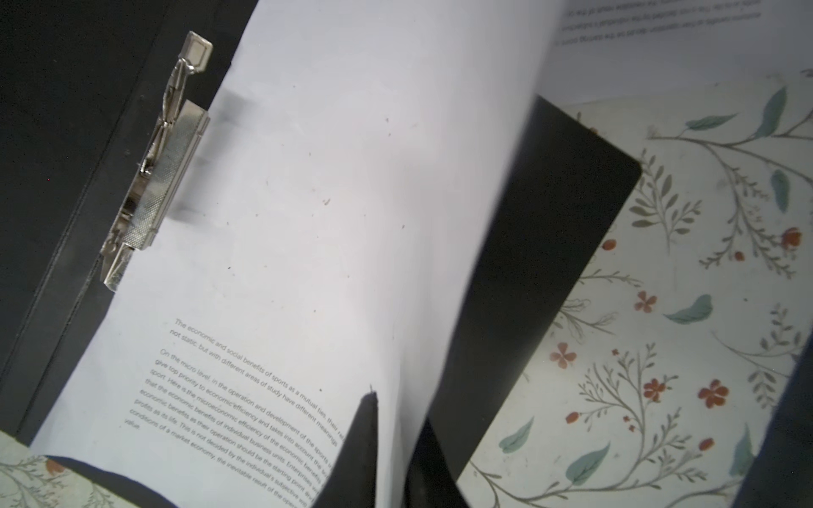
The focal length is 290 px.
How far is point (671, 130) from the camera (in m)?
0.156
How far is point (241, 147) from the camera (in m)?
0.142
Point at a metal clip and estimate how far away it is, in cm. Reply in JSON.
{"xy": [182, 122], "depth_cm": 12.8}
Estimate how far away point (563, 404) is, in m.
0.168
